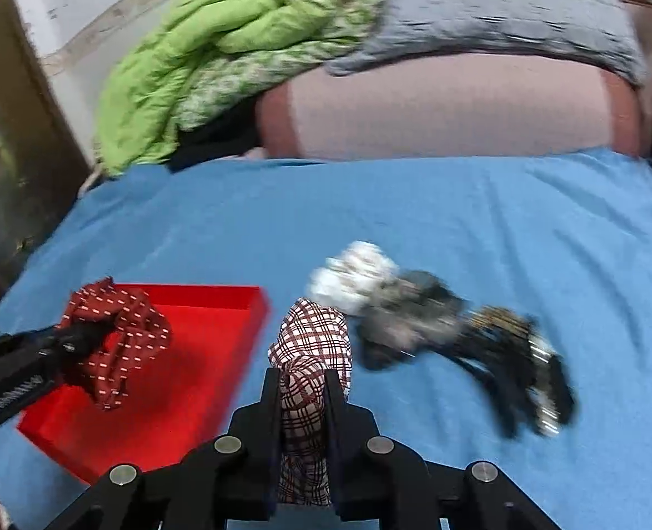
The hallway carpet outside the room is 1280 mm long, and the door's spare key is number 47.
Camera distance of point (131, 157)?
69.1 cm

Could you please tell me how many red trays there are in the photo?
There is one red tray.

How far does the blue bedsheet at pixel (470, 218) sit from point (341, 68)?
36.3 cm

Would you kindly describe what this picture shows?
Robot grippers are holding pieces of patterned fabric over a blue cloth, with a red tray, a row of bunched-up fabric items, and cushions and a green cover behind.

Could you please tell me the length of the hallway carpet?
1280 mm

